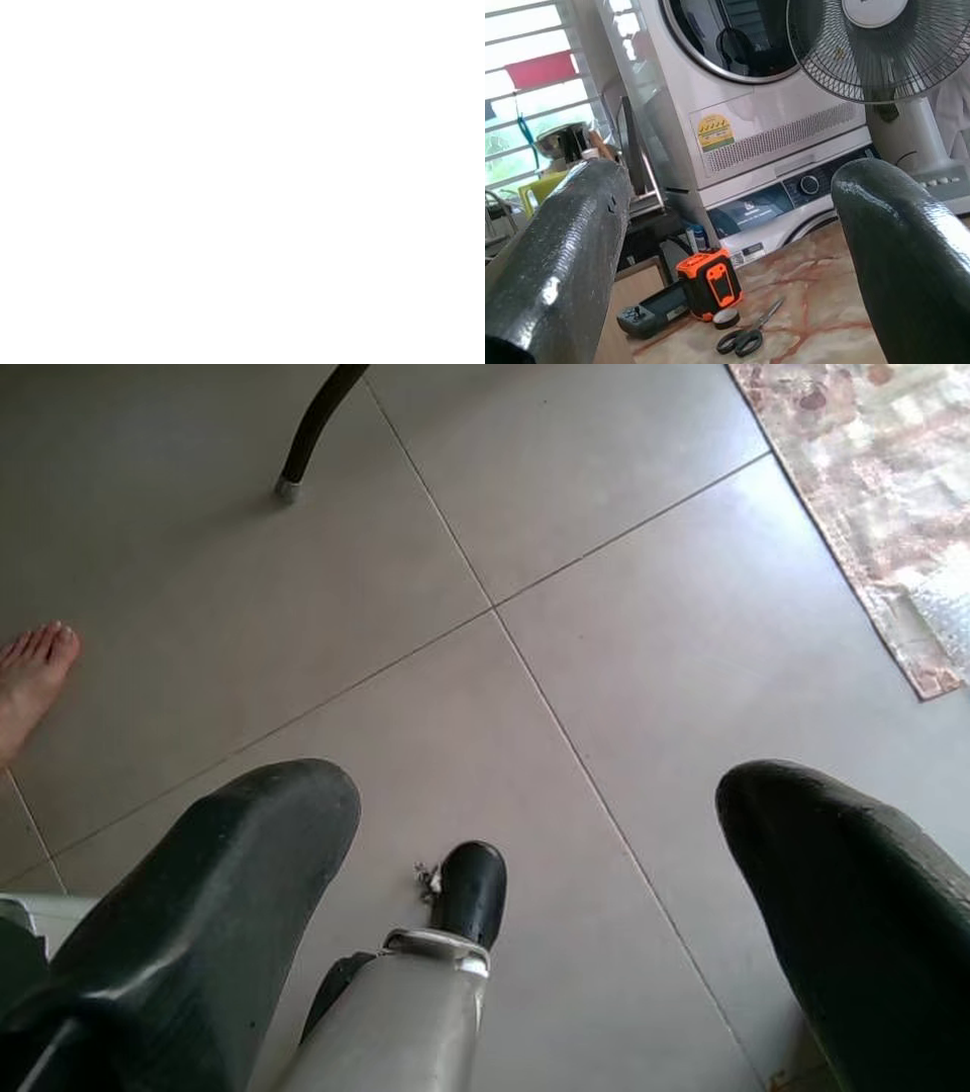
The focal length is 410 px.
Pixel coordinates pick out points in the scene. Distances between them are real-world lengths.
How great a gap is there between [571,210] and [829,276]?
601 millimetres

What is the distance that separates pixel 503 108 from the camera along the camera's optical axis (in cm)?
133.5

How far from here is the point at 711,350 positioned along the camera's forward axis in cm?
52.7

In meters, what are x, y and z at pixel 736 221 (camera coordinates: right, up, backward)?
(0.022, -0.094, -0.994)

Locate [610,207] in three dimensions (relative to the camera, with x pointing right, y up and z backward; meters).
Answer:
(-0.024, -0.005, -0.082)

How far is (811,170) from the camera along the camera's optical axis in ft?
3.504

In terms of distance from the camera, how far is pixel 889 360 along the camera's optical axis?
8.3cm

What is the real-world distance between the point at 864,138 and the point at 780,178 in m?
0.268

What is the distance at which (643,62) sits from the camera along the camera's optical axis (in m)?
1.065

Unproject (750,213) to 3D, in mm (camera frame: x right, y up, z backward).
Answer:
(54, -76, -1006)

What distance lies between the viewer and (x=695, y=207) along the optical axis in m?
1.044

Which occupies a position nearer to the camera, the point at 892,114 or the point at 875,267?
the point at 875,267

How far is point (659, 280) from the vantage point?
41.20 inches

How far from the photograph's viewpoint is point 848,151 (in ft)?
3.618

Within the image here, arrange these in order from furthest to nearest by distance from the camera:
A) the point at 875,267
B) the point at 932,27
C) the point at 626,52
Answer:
the point at 626,52, the point at 932,27, the point at 875,267

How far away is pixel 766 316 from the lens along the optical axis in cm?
56.4

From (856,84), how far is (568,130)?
0.831 m

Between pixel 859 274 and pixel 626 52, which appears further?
pixel 626 52

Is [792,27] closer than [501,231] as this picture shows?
Yes

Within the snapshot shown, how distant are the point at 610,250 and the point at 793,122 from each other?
39.13 inches

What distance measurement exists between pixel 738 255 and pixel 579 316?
3.012ft

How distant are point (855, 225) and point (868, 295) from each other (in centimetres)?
1.5

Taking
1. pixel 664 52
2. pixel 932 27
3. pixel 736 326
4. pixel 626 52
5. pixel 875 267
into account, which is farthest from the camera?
pixel 626 52
